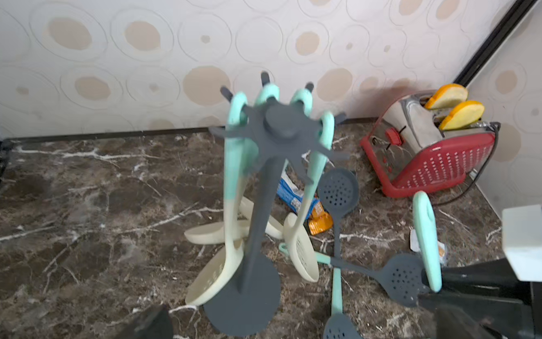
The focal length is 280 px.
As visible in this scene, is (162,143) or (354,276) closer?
(354,276)

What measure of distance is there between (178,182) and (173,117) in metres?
0.171

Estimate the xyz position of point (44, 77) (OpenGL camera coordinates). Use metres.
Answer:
(-0.419, 0.162, -0.563)

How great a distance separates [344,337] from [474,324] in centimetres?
47.5

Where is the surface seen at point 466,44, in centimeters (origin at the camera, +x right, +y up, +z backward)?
(55.4, 33.1, -71.3)

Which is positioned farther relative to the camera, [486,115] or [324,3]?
[486,115]

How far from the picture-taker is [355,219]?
0.628 m

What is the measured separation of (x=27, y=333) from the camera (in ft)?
1.483

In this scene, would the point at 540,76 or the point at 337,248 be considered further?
the point at 540,76

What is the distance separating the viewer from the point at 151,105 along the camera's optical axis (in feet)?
2.177

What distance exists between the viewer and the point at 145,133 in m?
0.678

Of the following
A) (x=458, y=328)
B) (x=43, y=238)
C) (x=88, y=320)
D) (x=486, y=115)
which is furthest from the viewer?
(x=486, y=115)

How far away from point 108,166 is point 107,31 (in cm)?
24.8

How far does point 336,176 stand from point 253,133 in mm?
481

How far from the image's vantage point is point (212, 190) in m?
0.620

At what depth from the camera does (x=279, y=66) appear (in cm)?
65.7

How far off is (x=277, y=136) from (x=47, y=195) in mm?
570

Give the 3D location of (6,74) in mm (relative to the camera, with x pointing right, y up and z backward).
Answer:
(-468, 160, -544)

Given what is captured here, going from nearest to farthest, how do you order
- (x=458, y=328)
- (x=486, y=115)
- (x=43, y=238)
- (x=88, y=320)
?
(x=458, y=328), (x=88, y=320), (x=43, y=238), (x=486, y=115)

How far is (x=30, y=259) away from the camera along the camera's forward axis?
50.6cm

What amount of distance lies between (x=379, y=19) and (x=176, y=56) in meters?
0.457

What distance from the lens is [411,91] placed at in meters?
0.825

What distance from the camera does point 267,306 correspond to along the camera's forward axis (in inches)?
19.81
